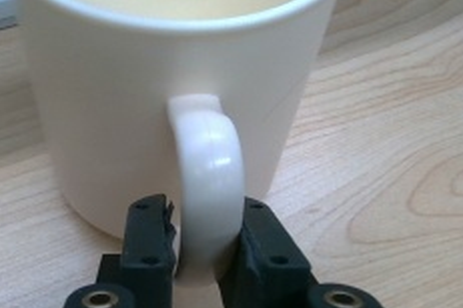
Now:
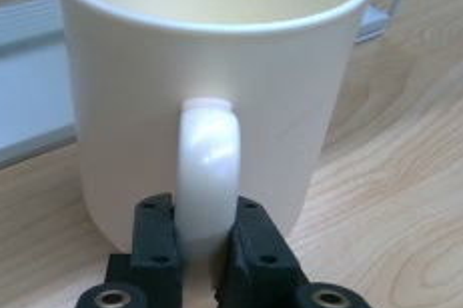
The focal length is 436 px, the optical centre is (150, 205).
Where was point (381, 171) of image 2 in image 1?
[427, 67]
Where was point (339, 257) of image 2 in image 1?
[356, 153]
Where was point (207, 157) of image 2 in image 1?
moved
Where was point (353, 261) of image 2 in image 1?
[372, 159]
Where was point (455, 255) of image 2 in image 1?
out of view
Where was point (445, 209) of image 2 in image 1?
out of view
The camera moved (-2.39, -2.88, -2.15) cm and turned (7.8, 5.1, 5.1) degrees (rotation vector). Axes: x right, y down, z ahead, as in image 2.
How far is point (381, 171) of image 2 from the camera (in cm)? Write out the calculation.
Match in image 1: (427, 67)
Lens distortion: small
With the camera's turn undone = (427, 67) rotated by (-7.8, -5.1, -5.1) degrees = (357, 115)
Disparity in y = 115 - 171 = -56 px
Pixels from centre = 115 - 205 = -90 px
Depth = (focal length * move down - pixels from centre * move ahead) / disparity = (436 * (-2.88) - (-90) * (-2.15)) / (-56) = (-1255.68 - 193.5) / (-56) = -1449.18 / (-56) = 25.9 cm
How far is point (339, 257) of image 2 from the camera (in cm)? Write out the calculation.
Match in image 1: (356, 153)
Lens distortion: small
With the camera's turn undone = (356, 153) rotated by (-7.8, -5.1, -5.1) degrees = (306, 198)
Disparity in y = 198 - 257 = -59 px
Pixels from centre = 198 - 205 = -7 px
Depth = (focal length * move down - pixels from centre * move ahead) / disparity = (436 * (-2.88) - (-7) * (-2.15)) / (-59) = (-1255.68 - 15.05) / (-59) = -1270.73 / (-59) = 21.5 cm
